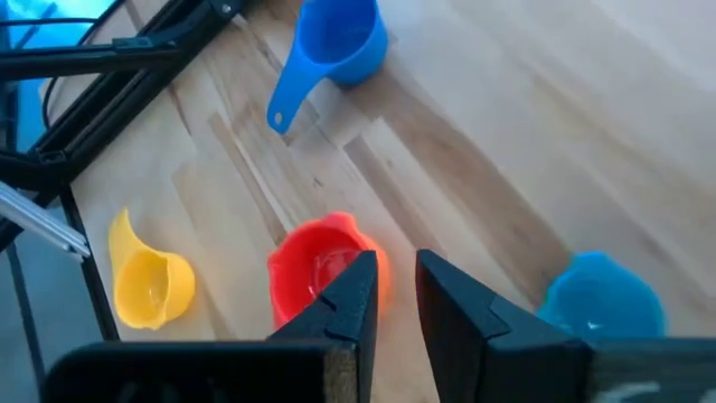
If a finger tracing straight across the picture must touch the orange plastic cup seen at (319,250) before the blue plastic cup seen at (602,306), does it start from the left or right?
left
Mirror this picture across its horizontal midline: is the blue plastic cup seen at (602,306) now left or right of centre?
right
